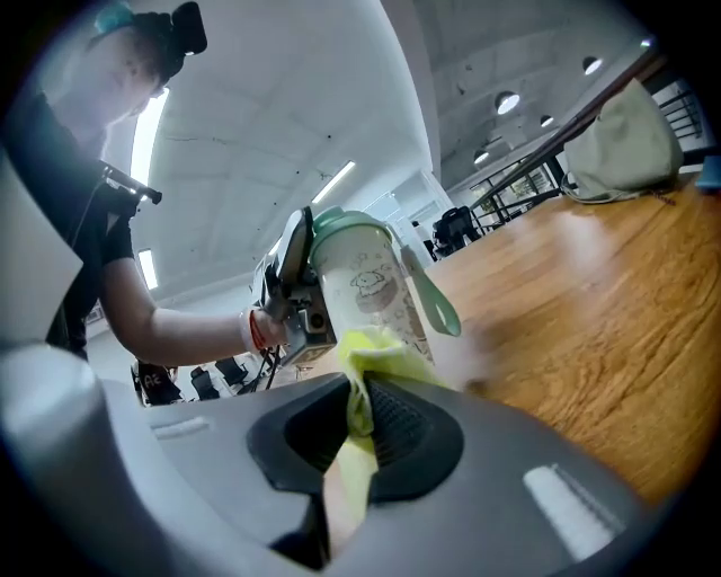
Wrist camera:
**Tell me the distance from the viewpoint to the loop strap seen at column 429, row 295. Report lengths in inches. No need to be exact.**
6 in

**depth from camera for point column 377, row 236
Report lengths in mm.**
146 mm

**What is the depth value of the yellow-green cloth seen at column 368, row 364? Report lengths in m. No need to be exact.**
0.10 m

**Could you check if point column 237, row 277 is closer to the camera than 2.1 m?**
No

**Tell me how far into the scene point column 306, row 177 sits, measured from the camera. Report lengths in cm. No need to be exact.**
358 cm

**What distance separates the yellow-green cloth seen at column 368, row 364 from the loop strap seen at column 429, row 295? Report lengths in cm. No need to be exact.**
9 cm

